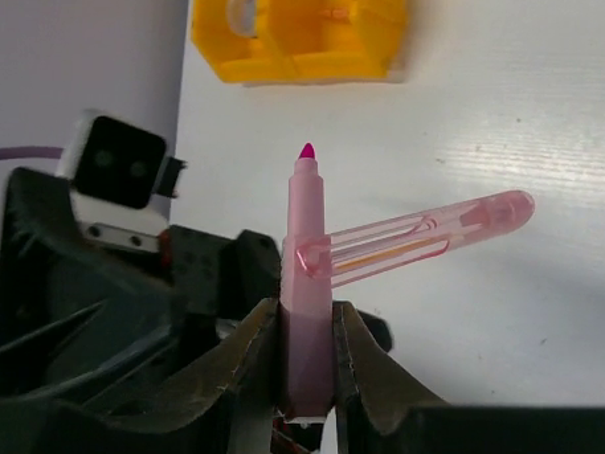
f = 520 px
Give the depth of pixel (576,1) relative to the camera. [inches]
15.1 in.

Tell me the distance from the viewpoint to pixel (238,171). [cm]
66.4 cm.

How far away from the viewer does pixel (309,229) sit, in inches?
5.5 in.

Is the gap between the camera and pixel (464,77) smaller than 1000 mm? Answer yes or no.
Yes.

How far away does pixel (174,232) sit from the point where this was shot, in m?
0.267 m.

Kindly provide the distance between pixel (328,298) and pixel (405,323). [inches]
15.0 in.

